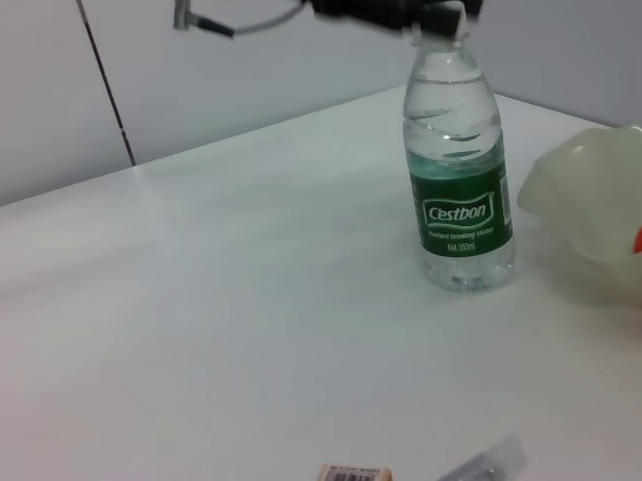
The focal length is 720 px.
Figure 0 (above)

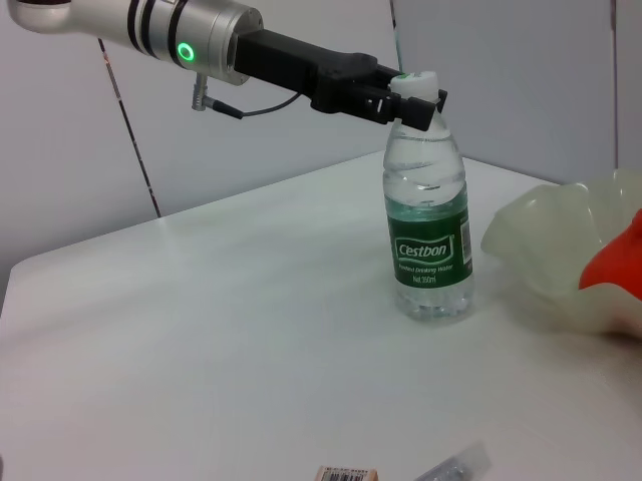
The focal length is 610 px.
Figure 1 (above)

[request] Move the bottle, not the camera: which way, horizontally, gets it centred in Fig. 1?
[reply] Left.
